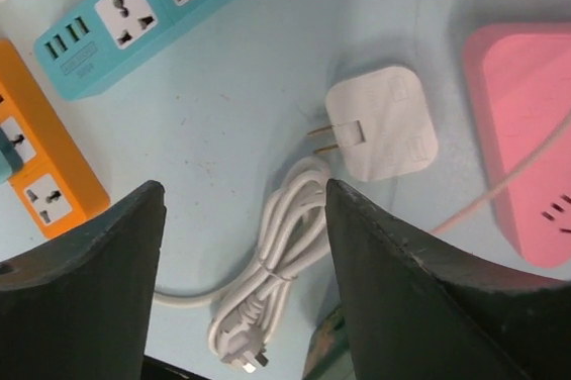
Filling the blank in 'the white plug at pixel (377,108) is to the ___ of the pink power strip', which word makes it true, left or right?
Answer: left
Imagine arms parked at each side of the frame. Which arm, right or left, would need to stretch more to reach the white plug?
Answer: left
